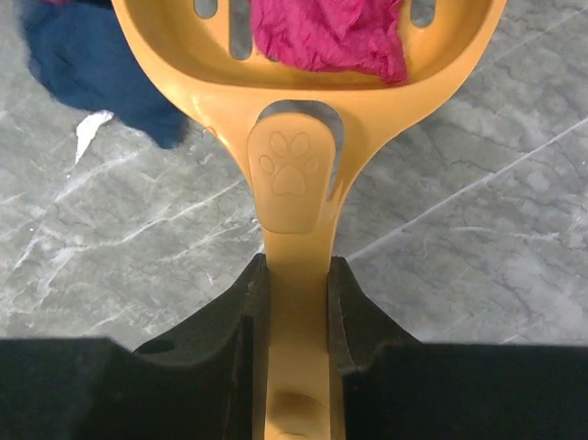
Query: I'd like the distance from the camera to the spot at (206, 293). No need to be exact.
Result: 0.19 m
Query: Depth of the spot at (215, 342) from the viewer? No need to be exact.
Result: 0.08 m
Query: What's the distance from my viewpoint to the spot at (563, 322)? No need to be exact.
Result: 0.19 m
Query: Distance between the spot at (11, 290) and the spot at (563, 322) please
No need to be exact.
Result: 0.24 m
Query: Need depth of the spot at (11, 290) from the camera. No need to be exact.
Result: 0.20 m
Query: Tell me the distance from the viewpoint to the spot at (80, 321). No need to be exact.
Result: 0.20 m
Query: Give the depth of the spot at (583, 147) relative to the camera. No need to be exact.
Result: 0.17 m
